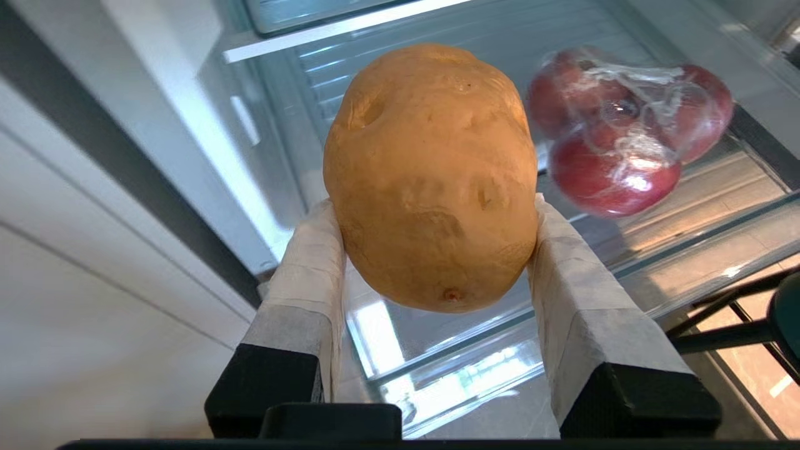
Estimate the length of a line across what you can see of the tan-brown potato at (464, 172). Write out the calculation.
Actual span ≈ 5.4 cm
Opposite edges: (333, 205), (535, 155)
Apparent span = sqrt((535 - 333)^2 + (205 - 155)^2) = 208 px
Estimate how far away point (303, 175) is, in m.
0.310
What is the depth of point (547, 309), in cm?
9.7
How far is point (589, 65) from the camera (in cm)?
31.0
